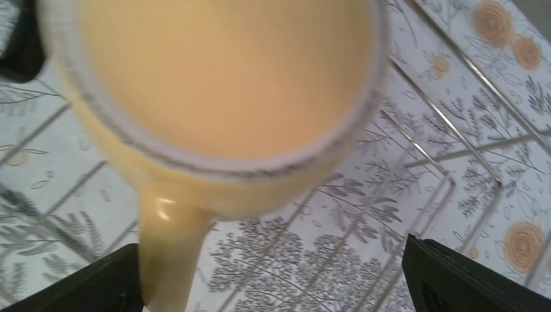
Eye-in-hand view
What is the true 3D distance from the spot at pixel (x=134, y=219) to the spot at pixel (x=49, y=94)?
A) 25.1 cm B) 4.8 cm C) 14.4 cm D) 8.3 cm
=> D
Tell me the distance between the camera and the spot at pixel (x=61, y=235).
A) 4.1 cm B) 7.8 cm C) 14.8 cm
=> C
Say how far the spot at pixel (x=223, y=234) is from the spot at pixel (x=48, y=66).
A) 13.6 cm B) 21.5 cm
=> A
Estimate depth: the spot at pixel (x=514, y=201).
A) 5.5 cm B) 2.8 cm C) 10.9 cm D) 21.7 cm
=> D
